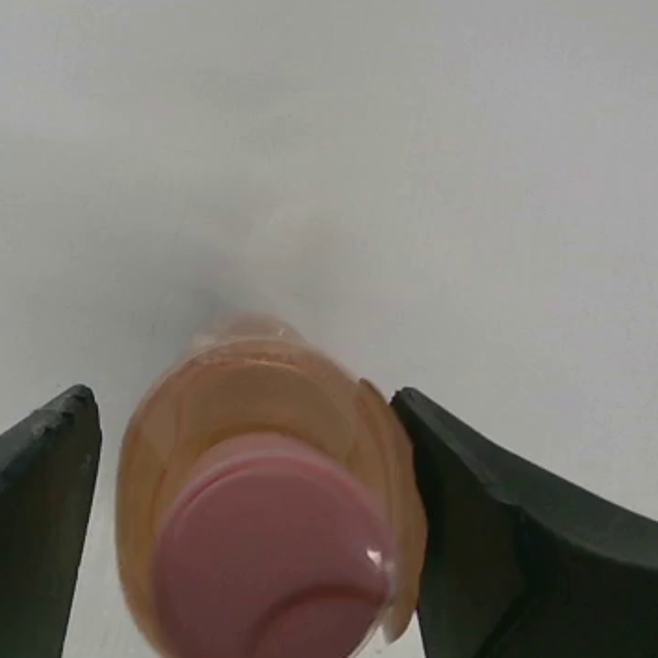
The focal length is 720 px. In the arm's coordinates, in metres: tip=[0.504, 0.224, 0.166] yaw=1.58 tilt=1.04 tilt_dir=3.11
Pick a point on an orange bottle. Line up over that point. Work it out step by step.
Orange bottle: pixel (271, 518)
Where the gripper would land: (244, 403)
Gap right in the image ≈ 0.002 m
Gap up in the image ≈ -0.017 m
Image right, in the arm's axes = (cos(yaw), sin(yaw)) = (cos(1.58), sin(1.58)) = (-0.009, 1.000)
Image up, in the arm's axes = (-sin(yaw), cos(yaw)) = (-1.000, -0.009)
Move = gap right * image right + gap up * image up = 0.002 * (-0.009, 1.000) + (-0.017) * (-1.000, -0.009) = (0.017, 0.002) m
Target = tip + move = (0.504, 0.224) + (0.017, 0.002) = (0.521, 0.226) m
Distance to move = sqrt(0.017^2 + 0.002^2) = 0.017 m
Lined up before moving (within 0.02 m)? 0.017 < 0.02, so yes
